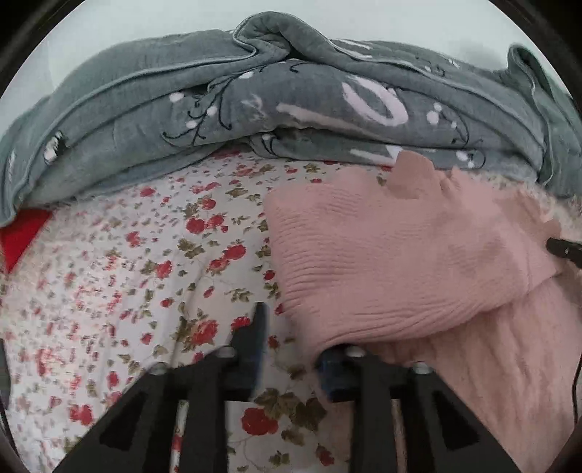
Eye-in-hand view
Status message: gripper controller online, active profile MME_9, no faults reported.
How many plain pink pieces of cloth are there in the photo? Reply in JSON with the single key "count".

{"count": 1}

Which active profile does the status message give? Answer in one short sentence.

The active profile is MME_9.

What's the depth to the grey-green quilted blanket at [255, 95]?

22.2 centimetres

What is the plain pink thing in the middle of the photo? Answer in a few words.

A piece of pink fabric

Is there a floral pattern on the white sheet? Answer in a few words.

Yes, there is.

